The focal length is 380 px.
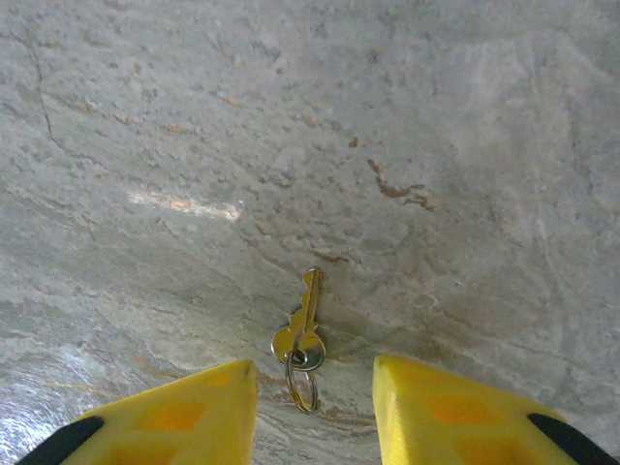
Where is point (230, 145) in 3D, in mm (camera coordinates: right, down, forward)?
(-17, -18, 77)

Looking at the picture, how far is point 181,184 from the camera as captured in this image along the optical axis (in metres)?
0.083

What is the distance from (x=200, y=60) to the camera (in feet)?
0.233

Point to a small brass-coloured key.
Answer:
[302, 325]

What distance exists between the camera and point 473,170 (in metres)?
0.071

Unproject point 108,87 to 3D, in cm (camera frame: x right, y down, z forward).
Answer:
(-4.1, -3.0, 7.6)

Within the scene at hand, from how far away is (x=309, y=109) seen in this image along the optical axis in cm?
7.2

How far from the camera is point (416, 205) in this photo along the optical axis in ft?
0.249

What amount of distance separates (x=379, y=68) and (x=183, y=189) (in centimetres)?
4.8

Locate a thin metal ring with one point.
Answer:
(302, 387)

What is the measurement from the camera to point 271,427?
112 mm

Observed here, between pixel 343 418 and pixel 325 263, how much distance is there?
0.164 ft

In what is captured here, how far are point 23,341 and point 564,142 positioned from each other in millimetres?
150

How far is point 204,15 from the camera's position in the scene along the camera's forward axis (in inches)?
2.66

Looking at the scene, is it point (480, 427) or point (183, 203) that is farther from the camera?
point (183, 203)

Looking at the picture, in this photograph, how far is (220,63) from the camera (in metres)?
0.071

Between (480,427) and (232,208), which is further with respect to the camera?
(232,208)
